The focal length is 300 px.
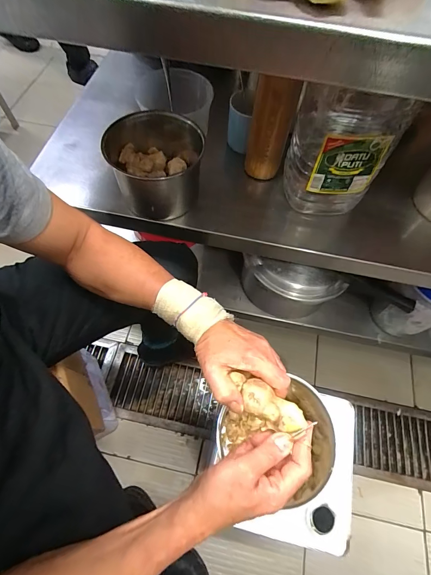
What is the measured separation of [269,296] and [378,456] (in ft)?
1.943

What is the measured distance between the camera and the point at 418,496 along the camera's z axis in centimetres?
82.6

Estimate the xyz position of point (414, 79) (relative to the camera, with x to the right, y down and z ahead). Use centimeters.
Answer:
(15.7, -16.5, 23.8)

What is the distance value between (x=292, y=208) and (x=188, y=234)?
0.200 metres

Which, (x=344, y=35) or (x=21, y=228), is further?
(x=21, y=228)

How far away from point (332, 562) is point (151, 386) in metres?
0.651

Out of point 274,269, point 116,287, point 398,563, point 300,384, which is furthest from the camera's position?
point 398,563

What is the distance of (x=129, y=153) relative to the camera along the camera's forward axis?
502mm

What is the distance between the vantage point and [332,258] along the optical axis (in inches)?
20.79

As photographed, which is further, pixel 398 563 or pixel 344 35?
pixel 398 563

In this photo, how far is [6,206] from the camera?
30.5 centimetres

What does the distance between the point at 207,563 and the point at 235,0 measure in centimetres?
103.6

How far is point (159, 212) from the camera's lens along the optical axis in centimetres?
52.6

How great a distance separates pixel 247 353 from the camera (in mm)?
370

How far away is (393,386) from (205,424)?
57.4cm

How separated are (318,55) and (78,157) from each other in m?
0.507

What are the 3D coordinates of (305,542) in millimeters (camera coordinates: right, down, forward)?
(142, 403, 477)

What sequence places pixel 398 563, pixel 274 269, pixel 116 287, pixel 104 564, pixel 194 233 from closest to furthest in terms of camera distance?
pixel 104 564 < pixel 116 287 < pixel 194 233 < pixel 274 269 < pixel 398 563

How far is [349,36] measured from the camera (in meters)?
0.225

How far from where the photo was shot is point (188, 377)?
3.153ft

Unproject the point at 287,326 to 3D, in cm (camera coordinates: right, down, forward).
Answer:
(20.1, 11.0, 84.2)

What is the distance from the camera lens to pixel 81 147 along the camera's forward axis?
60.2 cm

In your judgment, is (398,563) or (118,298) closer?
(118,298)
